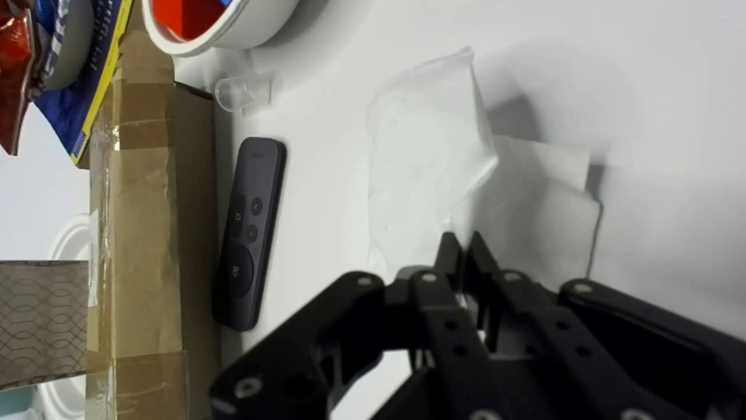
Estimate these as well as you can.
The physical length of the black remote at x=263, y=153 comes to roughly 13.9 centimetres.
The z-distance from the camera to the cardboard box at x=154, y=350 is 27.2 centimetres.
